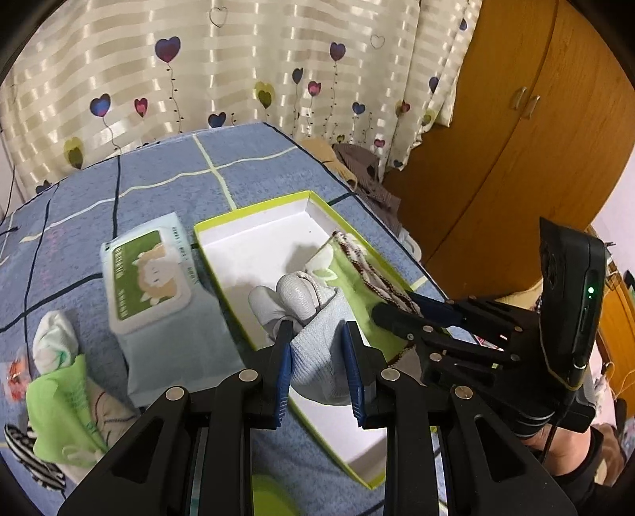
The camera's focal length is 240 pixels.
pixel <373, 185> observed depth ... 792 millimeters
pixel <511, 336> vs pixel <270, 186> nearer camera ... Pixel <511, 336>
Euclidean pixel <257, 66>–pixel <178, 87> ... 195 millimeters
pixel <377, 374> depth estimate ... 78 millimeters
pixel <257, 66> camera range ... 430 millimeters
